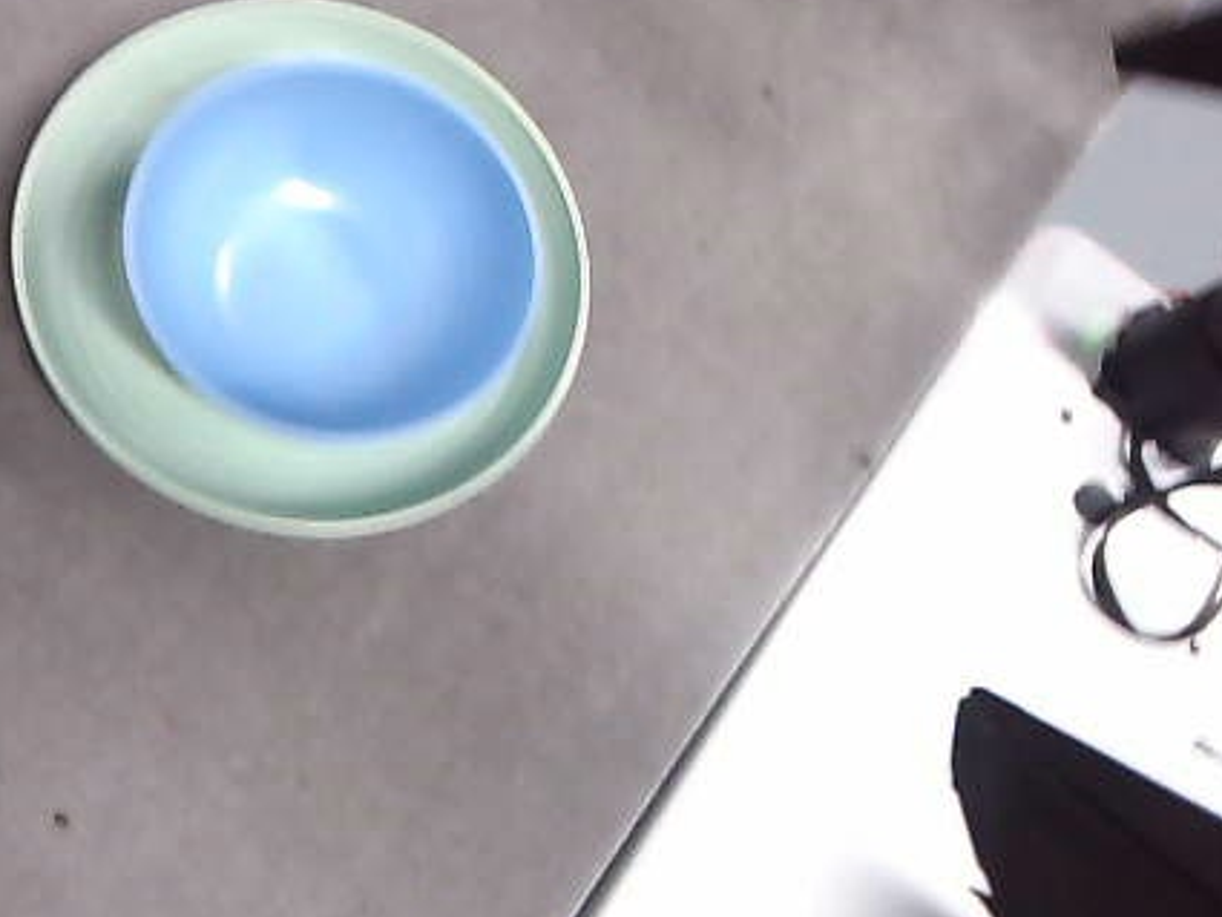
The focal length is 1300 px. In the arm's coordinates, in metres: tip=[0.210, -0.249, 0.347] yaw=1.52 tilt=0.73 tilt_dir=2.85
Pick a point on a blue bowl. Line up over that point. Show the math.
Blue bowl: at (329, 242)
Spot straight below the gripper: (276, 842)
Offset right in the image ≈ 0.010 m
Offset up in the image ≈ 0.214 m
Image right, in the arm's axes = (cos(yaw), sin(yaw)) = (cos(1.52), sin(1.52)) = (0.051, 0.999)
Image up, in the arm's axes = (-sin(yaw), cos(yaw)) = (-0.999, 0.051)
Move = offset right * image right + offset up * image up = 0.010 * (0.051, 0.999) + 0.214 * (-0.999, 0.051) = (-0.213, 0.021) m
New position = tip + move = (0.210, -0.249) + (-0.213, 0.021) = (-0.003, -0.228) m
Length of the move = sqrt((-0.213)^2 + 0.021^2) = 0.214 m
Lined up before moving (within 0.02 m)? 0.214 >= 0.02, so no
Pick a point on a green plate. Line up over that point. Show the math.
Green plate: at (260, 475)
Spot straight below the gripper: (276, 842)
Offset right in the image ≈ -0.011 m
Offset up in the image ≈ 0.121 m
Image right, in the arm's axes = (cos(yaw), sin(yaw)) = (cos(1.52), sin(1.52)) = (0.051, 0.999)
Image up, in the arm's axes = (-sin(yaw), cos(yaw)) = (-0.999, 0.051)
Move = offset right * image right + offset up * image up = -0.011 * (0.051, 0.999) + 0.121 * (-0.999, 0.051) = (-0.121, -0.005) m
New position = tip + move = (0.210, -0.249) + (-0.121, -0.005) = (0.089, -0.254) m
Length of the move = sqrt((-0.121)^2 + (-0.005)^2) = 0.121 m
Lined up before moving (within 0.02 m)? 0.121 >= 0.02, so no
